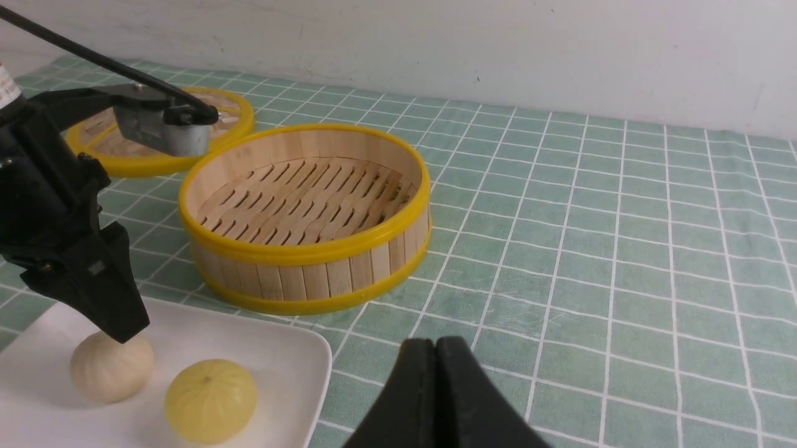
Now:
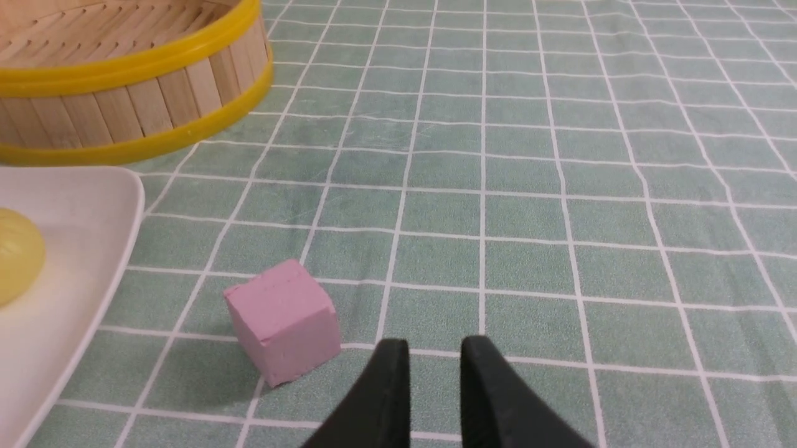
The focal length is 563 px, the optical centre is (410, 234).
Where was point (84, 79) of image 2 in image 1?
[299, 256]
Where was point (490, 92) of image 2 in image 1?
[619, 284]
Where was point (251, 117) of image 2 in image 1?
[409, 281]
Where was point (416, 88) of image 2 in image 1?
[551, 270]
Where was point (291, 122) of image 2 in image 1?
[442, 291]
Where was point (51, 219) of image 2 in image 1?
[258, 364]
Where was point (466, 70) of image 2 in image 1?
[597, 256]
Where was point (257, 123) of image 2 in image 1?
[414, 289]
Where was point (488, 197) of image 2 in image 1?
[609, 402]
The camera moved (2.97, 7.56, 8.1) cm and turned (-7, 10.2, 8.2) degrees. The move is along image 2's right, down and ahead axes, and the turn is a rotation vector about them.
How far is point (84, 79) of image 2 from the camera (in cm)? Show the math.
Same point in image 1: (299, 256)
Lens distortion: small
Without the rotation = (299, 256) rotated by (7, -10.2, -8.2) degrees = (190, 210)
Parallax in y = 210 - 79 = 131 px
Pixels from centre = 210 - 234 = -24 px
Depth = (focal length × move down - pixels from centre × move ahead) / parallax = (563 × 7.56 - (-24) × 8.1) / 131 = (4256.28 - (-194.4)) / 131 = 4450.68 / 131 = 34.0 cm
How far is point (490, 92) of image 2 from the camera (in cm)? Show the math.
Same point in image 1: (619, 284)
Lens distortion: small
Without the rotation = (619, 284) rotated by (7, -10.2, -8.2) degrees = (511, 193)
Parallax in y = 193 - 92 = 101 px
Pixels from centre = 193 - 234 = -41 px
Depth = (focal length × move down - pixels from centre × move ahead) / parallax = (563 × 7.56 - (-41) × 8.1) / 101 = (4256.28 - (-332.1)) / 101 = 4588.38 / 101 = 45.4 cm
